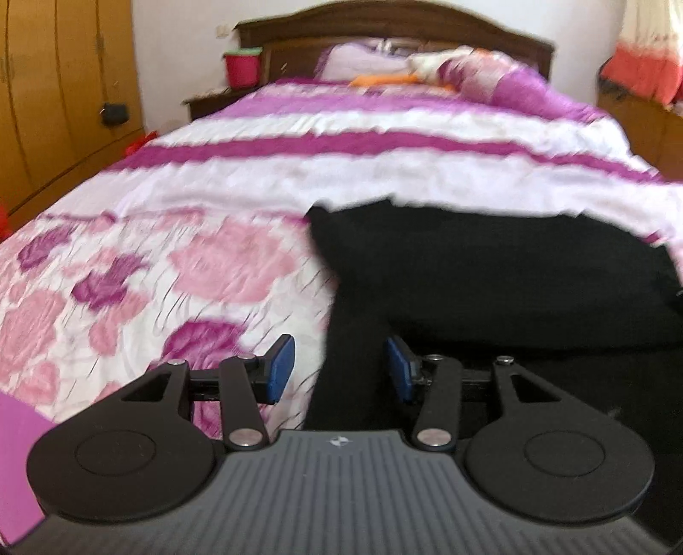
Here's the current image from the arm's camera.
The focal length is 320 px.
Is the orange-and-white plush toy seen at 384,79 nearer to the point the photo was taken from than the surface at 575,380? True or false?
false
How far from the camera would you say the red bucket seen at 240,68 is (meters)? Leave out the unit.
1.595
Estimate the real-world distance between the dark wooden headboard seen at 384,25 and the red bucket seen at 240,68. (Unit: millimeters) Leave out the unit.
914
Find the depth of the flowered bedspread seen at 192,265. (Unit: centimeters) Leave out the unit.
25.6
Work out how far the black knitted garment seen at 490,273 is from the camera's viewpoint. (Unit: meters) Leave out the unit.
0.212
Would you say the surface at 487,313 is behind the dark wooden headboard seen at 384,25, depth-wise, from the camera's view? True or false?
false
